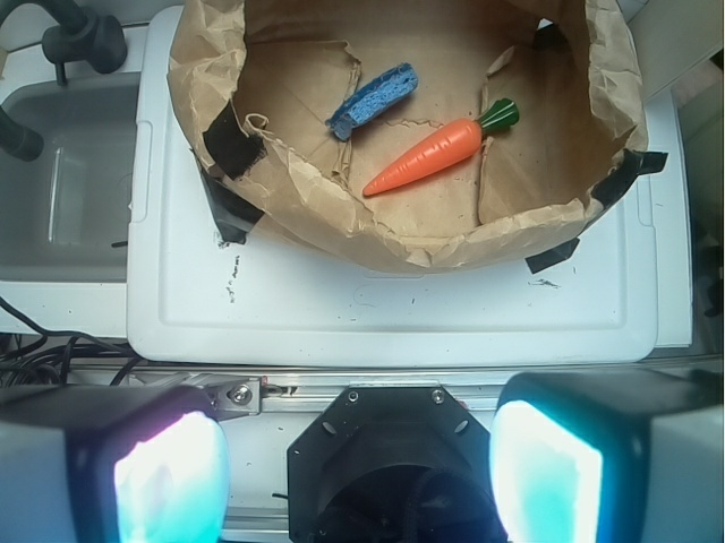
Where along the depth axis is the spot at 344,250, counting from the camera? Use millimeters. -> 179
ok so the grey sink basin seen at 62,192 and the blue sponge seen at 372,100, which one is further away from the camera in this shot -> grey sink basin
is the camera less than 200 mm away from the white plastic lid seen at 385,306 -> No.
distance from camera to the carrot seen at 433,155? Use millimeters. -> 267
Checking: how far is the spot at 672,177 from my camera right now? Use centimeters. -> 28.1
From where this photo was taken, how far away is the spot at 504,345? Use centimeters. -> 27.6
